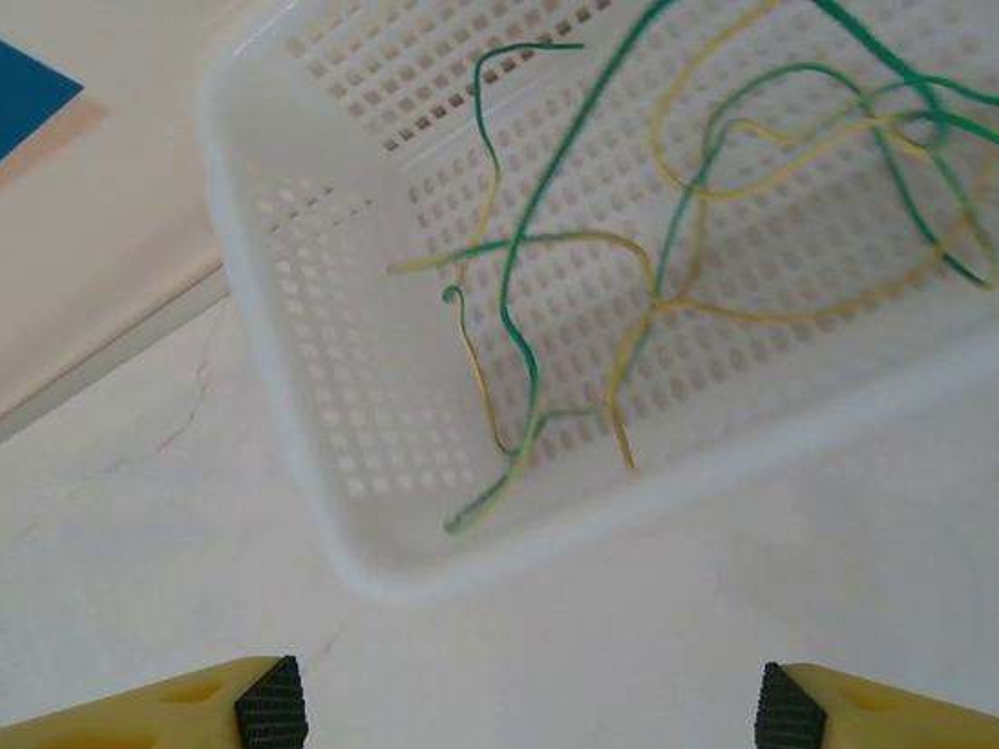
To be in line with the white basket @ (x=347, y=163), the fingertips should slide 9.2 centimeters left.
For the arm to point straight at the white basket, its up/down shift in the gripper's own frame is 3.4 centimeters up.
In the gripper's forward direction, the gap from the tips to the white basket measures 31.6 centimeters.
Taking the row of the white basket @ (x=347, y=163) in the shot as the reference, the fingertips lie below it.
